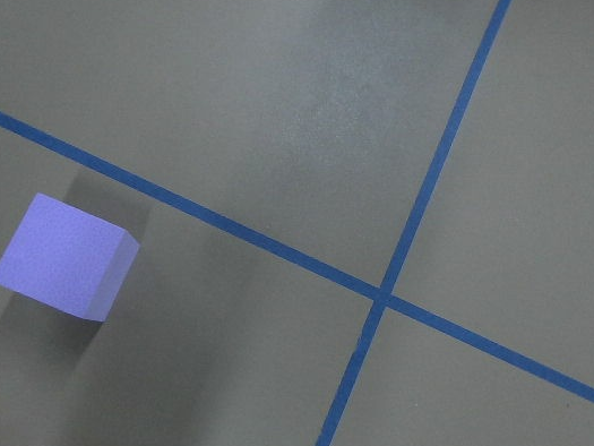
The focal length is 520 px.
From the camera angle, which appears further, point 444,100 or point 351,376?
point 444,100

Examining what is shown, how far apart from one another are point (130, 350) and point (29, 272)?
0.09 m

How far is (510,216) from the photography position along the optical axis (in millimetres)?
428

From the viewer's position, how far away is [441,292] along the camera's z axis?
0.41m

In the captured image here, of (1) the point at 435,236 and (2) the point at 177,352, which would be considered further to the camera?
(1) the point at 435,236

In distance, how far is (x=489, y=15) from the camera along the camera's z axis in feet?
1.51

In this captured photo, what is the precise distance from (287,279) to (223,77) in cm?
16.9

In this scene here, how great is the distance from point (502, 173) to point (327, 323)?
0.19m

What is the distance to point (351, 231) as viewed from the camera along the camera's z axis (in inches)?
16.05

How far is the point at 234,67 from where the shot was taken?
420 mm

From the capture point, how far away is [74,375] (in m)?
0.36

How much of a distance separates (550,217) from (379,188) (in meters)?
0.14

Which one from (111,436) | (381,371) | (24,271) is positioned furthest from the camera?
(381,371)

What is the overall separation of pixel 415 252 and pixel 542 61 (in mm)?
208

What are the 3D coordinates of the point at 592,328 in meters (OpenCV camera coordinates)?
(0.234, 0.084, 0.419)

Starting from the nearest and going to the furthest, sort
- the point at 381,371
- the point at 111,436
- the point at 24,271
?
1. the point at 24,271
2. the point at 111,436
3. the point at 381,371

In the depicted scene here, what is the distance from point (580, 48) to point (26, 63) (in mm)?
466

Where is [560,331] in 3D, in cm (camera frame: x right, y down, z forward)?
(20.7, 8.5, 41.5)

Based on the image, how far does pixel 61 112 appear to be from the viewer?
0.39 m

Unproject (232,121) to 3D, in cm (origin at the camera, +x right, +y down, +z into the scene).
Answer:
(-5.1, -8.0, 41.1)

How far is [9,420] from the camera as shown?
349mm

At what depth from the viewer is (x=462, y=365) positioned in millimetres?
399

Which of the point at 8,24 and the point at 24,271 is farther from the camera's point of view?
the point at 8,24
